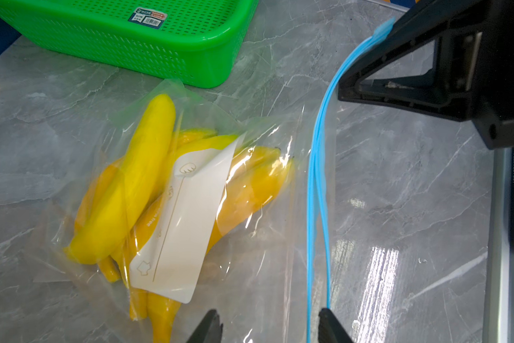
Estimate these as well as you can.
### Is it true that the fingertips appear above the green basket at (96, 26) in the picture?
no

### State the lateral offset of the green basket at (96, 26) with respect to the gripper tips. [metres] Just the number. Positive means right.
-0.19

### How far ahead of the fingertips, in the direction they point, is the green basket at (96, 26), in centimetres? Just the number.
23

